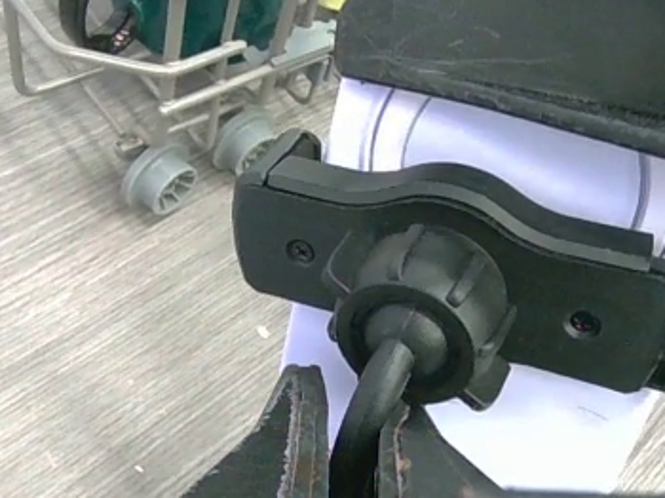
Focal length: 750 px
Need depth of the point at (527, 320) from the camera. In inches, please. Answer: Approximately 4.8 inches
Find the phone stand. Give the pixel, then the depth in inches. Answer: (489, 272), 4.6 inches
